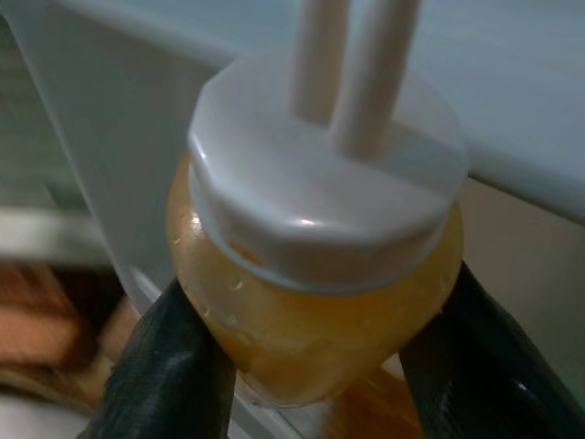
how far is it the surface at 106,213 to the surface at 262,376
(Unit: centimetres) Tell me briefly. Taking depth into account, the surface at 106,213 and the surface at 262,376 are 23.1 cm apart.
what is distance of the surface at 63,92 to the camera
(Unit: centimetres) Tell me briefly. Looking through the camera, the surface at 63,92 is about 20.0 cm away.
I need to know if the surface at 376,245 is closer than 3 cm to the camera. no
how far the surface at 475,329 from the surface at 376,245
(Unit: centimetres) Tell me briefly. The straight-line distance between the surface at 475,329 and the surface at 376,245 is 2.3 cm.
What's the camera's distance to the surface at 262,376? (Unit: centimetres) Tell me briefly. The surface at 262,376 appears at a camera distance of 6.6 cm.
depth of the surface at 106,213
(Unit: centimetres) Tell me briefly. In camera coordinates, the surface at 106,213 has a depth of 25.8 cm.
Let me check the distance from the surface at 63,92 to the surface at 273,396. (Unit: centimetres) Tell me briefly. The distance from the surface at 63,92 to the surface at 273,396 is 20.2 cm.
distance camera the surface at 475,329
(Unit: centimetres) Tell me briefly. The distance from the camera to the surface at 475,329 is 6.2 cm.
